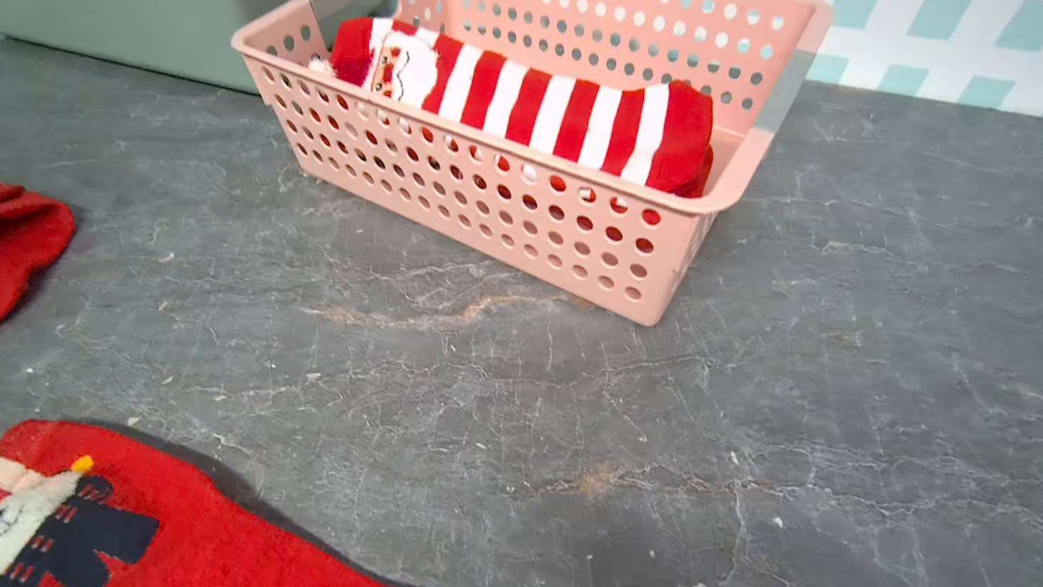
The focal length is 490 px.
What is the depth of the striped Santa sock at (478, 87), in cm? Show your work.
Actual size ≈ 24.6 cm
Endpoints: (333, 51), (709, 145)
Apparent size = sqrt((709 - 333)^2 + (145 - 51)^2) = 388 px
Depth = focal length * actual size / apparent size = 490 * 24.6 / 388 = 31.1 cm
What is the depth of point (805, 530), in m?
0.207
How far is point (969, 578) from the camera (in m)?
0.195
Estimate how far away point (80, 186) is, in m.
0.354
